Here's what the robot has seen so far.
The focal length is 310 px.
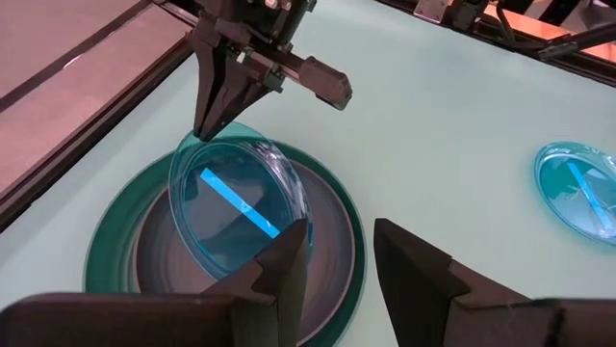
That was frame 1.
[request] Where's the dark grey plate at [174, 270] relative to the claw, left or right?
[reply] left
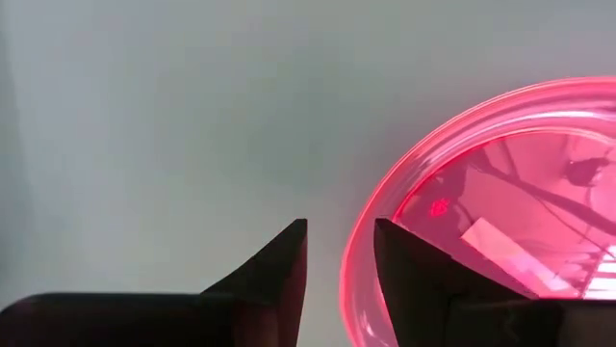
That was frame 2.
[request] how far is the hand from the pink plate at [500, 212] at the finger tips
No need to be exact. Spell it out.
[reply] six centimetres
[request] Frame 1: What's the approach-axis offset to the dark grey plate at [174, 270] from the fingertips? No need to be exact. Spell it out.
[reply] twelve centimetres
